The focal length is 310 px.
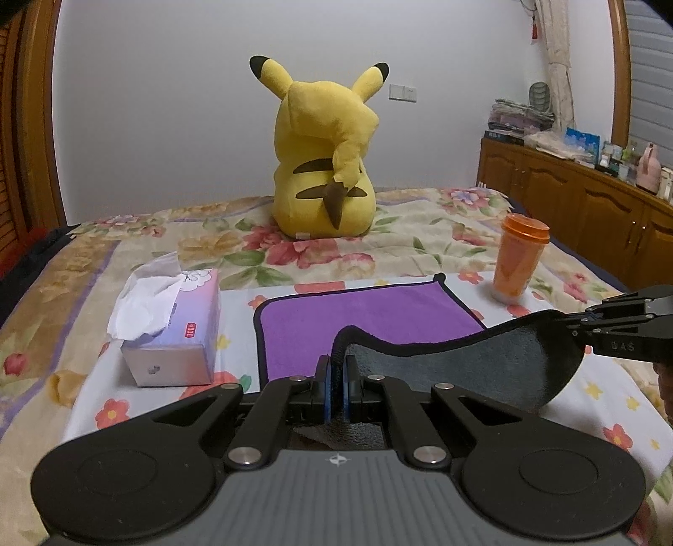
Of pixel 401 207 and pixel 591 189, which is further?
pixel 591 189

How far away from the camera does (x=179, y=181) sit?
1401 millimetres

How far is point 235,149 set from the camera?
4.620ft

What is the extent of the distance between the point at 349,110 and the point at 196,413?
2.009 feet

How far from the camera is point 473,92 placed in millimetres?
1527

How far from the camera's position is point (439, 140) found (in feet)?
5.464

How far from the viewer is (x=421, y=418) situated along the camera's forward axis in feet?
0.244

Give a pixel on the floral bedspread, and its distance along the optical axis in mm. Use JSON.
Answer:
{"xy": [421, 227], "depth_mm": 771}

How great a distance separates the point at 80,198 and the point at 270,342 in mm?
1725

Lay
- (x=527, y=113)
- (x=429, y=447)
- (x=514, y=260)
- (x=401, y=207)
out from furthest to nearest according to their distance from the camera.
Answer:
(x=527, y=113) → (x=401, y=207) → (x=514, y=260) → (x=429, y=447)

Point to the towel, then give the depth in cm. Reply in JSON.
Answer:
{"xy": [370, 311], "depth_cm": 41.6}

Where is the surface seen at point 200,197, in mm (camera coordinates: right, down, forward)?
(-739, -492, 1479)

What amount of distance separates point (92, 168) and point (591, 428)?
203.7 centimetres

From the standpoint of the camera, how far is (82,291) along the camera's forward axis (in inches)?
16.29

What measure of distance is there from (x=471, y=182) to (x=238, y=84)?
5.048ft

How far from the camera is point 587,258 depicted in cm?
112.6

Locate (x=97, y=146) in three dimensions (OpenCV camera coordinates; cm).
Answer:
(-127.8, -76.1, 113.6)

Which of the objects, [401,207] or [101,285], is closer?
[101,285]

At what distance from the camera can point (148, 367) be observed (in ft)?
0.859
